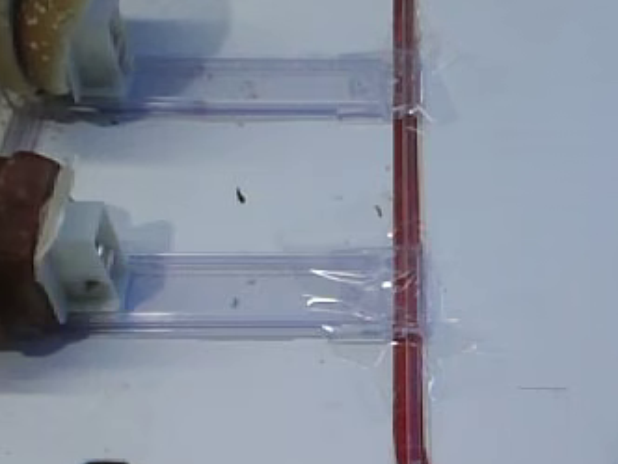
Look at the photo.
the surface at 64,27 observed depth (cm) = 35
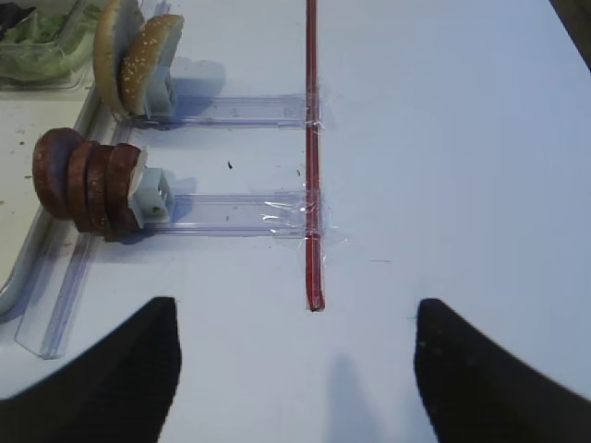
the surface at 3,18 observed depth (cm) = 44
